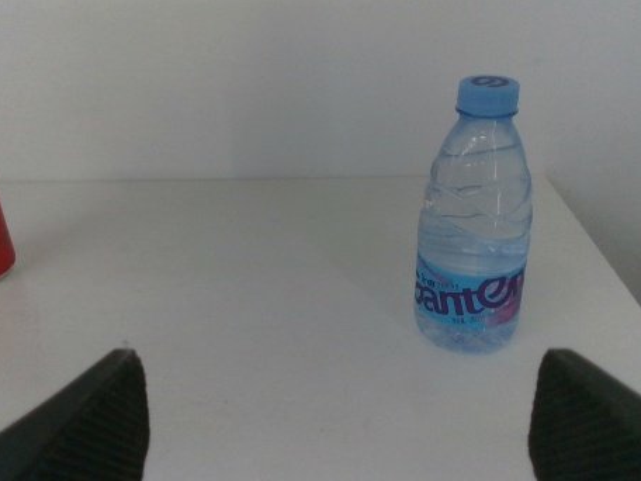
Query: Ranking the objects by how close they appear to the image's bottom edge, closest first, does the bottle located at (477, 208) rank above the blue cap located at (489, 93)?
Result: yes
Query: If the image were cropped to keep only x >= width / 2, would the blue cap located at (489, 93) be cut out?
Result: no
Query: Would recording the width of the blue cap located at (489, 93) in place of the width of the bottle located at (477, 208) underestimate or overestimate the true width of the bottle located at (477, 208)?
Result: underestimate
Query: Bucketing x into two bins where bin 0 is the right half, which does the blue cap located at (489, 93) fall in, column 1 or column 0?
Result: column 0
Query: Suppose the bottle located at (477, 208) gets the label 'smaller item' and the blue cap located at (489, 93) gets 'larger item'. Is that labeling mistaken?
Result: yes
